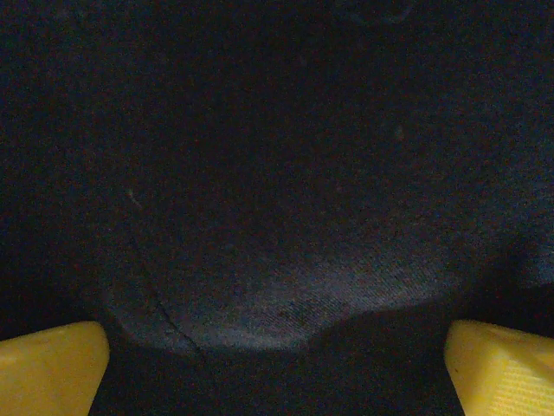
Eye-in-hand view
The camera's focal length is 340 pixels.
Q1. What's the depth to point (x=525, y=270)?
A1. about 8.5 centimeters

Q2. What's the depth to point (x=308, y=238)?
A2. about 8.6 centimeters

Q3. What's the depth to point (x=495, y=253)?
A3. about 8.4 centimeters

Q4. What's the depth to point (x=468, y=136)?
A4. about 7.4 centimeters

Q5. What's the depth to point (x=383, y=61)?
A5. about 7.0 centimeters

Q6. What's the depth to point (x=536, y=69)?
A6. about 6.8 centimeters

